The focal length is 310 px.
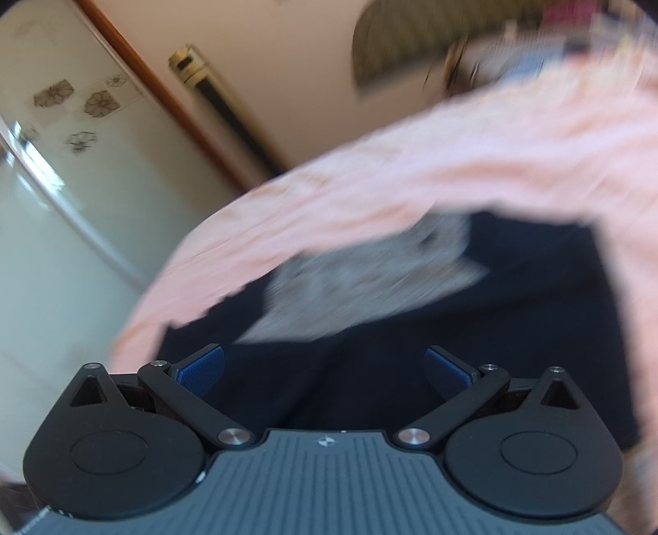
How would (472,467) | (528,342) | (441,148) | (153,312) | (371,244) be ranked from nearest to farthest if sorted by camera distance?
(472,467), (528,342), (371,244), (441,148), (153,312)

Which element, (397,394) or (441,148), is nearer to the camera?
(397,394)

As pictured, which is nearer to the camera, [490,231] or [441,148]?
[490,231]

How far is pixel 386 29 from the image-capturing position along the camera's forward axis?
84.4 cm

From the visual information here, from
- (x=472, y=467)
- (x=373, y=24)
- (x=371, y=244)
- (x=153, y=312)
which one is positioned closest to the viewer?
(x=472, y=467)

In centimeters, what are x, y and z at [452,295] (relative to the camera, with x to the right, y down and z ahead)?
(8.3, 1.2, 18.7)

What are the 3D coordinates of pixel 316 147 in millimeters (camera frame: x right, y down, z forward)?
(-39, -555, 1250)

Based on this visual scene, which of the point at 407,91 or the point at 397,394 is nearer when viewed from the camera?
the point at 397,394

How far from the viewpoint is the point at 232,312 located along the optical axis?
0.34 meters

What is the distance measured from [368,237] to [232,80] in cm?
116.4

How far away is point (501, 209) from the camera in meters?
0.22

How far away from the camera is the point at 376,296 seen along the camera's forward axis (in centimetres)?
24.0

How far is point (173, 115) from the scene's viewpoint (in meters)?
1.19

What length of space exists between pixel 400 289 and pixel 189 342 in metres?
0.27

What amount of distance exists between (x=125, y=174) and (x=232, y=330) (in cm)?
101.1

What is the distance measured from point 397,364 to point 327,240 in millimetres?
189

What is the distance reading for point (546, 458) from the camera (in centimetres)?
4.1

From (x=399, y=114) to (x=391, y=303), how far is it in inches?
44.50

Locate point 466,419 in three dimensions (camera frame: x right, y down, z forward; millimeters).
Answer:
(34, 35, 63)

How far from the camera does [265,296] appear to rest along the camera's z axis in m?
0.33

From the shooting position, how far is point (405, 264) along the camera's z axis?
0.801ft

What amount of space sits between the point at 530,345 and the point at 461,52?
102.8cm

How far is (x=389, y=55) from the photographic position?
36.30 inches
